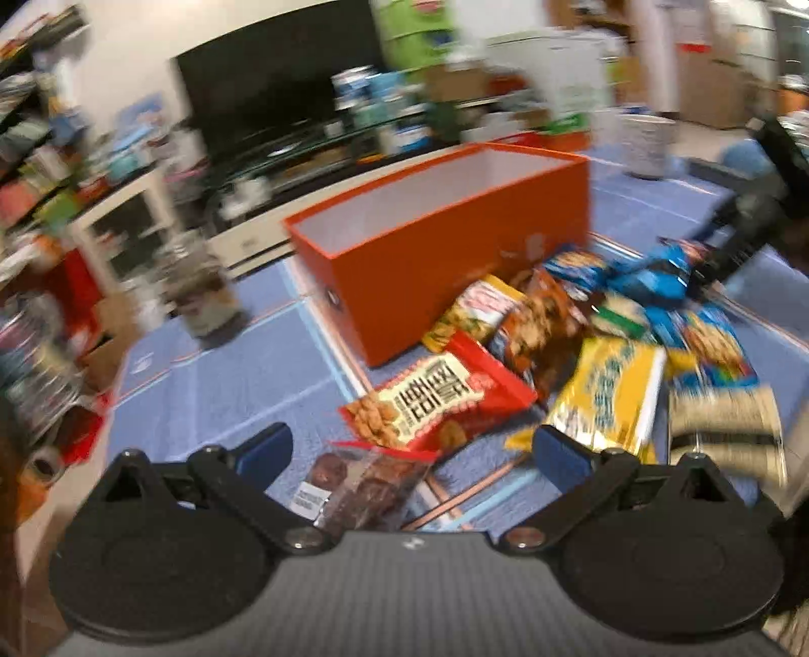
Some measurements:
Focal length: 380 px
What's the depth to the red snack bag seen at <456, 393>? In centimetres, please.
23.1 cm
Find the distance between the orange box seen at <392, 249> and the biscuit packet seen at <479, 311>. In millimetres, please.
78 mm
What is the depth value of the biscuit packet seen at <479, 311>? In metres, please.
0.276 m
